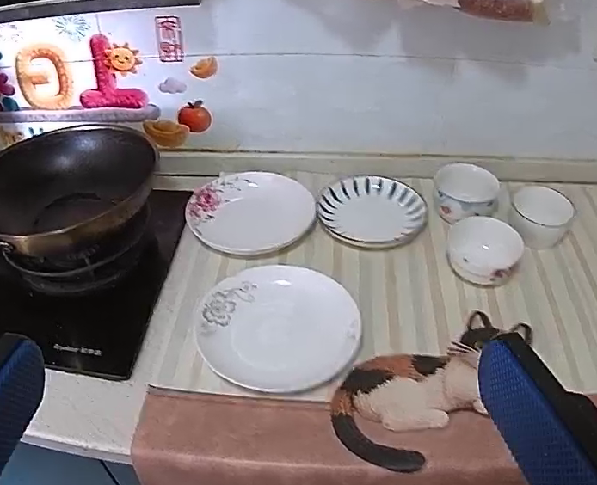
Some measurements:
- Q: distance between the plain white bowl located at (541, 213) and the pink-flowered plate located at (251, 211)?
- 45.9 centimeters
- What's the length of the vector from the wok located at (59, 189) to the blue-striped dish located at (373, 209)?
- 49.0 centimeters
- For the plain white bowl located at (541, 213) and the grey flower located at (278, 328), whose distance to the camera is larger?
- the plain white bowl
